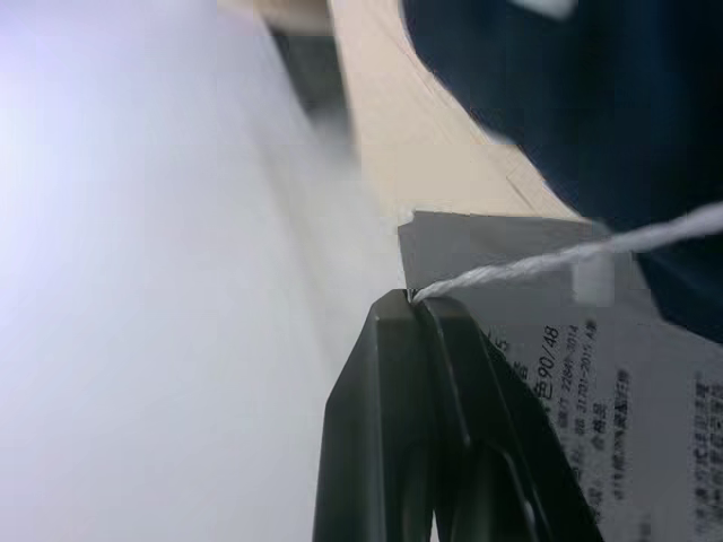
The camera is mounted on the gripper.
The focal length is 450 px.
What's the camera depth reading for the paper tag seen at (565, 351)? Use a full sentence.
The paper tag seen at (565, 351) sits 10.0cm from the camera.
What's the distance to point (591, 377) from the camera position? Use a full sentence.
In this image, the depth of point (591, 377) is roughly 10.1cm.
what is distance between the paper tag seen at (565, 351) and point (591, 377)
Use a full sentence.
The real-world distance between the paper tag seen at (565, 351) and point (591, 377) is approximately 0.9cm.
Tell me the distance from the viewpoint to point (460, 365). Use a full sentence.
Measured from the camera, point (460, 365) is 6.6cm away.
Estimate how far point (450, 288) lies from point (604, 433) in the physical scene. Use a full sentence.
The distance from point (604, 433) to point (450, 288) is 4.7cm.
